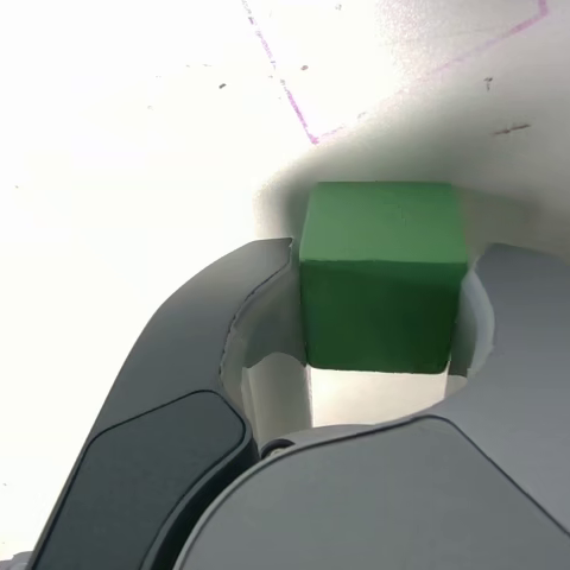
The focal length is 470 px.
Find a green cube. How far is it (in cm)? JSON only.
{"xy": [382, 277], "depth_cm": 10.5}
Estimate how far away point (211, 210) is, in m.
0.151
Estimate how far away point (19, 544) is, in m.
0.402
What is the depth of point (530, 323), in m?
0.076
